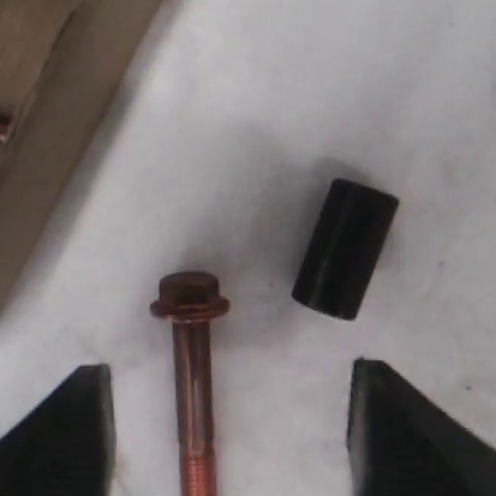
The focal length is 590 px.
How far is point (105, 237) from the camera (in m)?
0.150
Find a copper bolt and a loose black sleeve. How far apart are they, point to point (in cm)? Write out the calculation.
Copper bolt: pixel (192, 408), depth ≈ 14.8 cm
Loose black sleeve: pixel (345, 249), depth ≈ 14.2 cm
Difference in the image plane ≈ 5.4 cm
Depth difference = 14.8 - 14.2 = 0.6 cm
Distance = √(difference in the image plane² + depth difference²) = √(5.4² + 0.6²) = 5.4 cm
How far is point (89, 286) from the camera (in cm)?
15.1
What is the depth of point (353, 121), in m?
0.150
